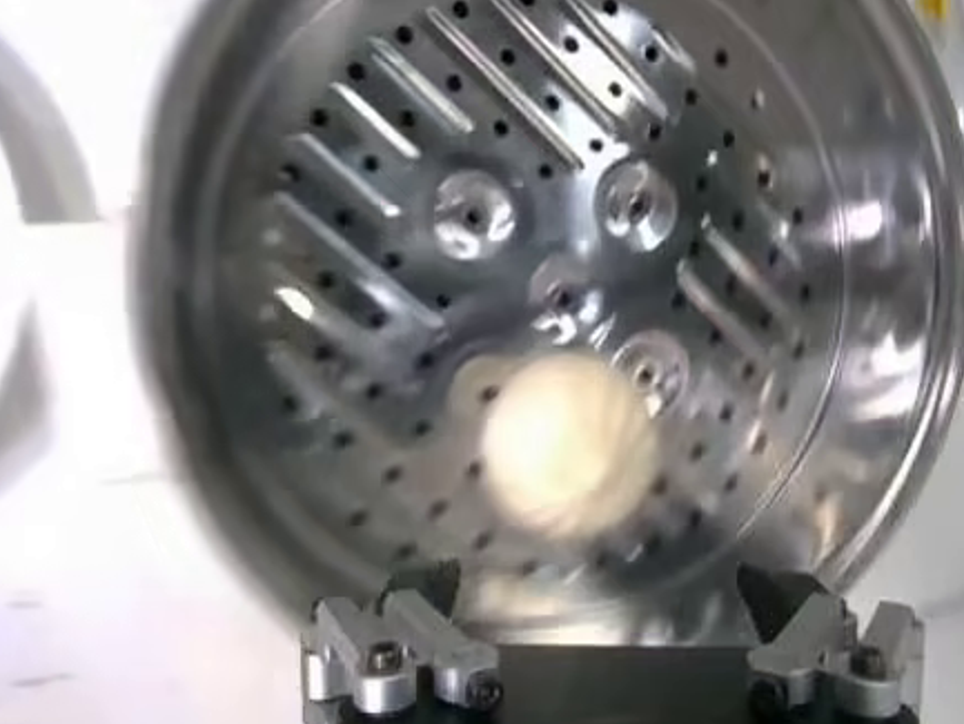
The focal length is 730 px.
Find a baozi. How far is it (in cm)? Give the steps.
Pixel: (564, 444)
Opposite edges: (484, 411), (648, 480)
Size in pixels = sqrt((648 - 484)^2 + (480 - 411)^2) = 178 px
Real size ≈ 7.4 cm
Distance = focal length * real size / size in pixels = 730 * 7.4 / 178 = 30.3 cm
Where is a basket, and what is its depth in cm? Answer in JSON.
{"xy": [827, 217], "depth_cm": 34.3}
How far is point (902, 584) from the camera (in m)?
0.60
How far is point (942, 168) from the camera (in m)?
0.28
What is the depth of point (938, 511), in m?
0.60
